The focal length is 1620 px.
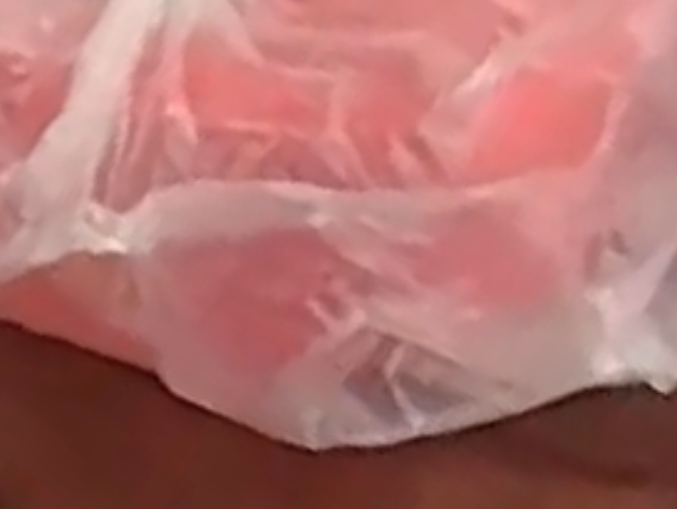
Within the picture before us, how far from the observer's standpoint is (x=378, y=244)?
17.01 inches

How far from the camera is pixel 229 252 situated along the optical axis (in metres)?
0.427

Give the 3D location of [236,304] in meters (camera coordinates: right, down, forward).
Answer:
(-0.028, 0.013, 0.441)

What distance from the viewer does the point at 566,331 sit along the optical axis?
1.694ft

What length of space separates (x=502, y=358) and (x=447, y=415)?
2.5 centimetres

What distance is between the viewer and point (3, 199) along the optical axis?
42.3cm

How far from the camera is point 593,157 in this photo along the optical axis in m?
0.459

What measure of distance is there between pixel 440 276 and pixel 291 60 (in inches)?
2.86

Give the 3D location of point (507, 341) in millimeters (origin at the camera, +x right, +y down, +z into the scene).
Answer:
(52, 27, 511)

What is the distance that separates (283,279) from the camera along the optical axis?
436 millimetres

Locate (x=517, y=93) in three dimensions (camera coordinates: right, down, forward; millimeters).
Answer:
(50, -46, 457)

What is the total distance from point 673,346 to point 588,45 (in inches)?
4.63

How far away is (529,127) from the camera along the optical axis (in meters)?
0.453

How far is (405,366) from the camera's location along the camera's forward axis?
0.500m

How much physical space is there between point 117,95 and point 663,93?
0.167 metres

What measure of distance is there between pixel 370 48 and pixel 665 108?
10.2 centimetres

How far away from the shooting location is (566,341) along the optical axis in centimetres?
51.7
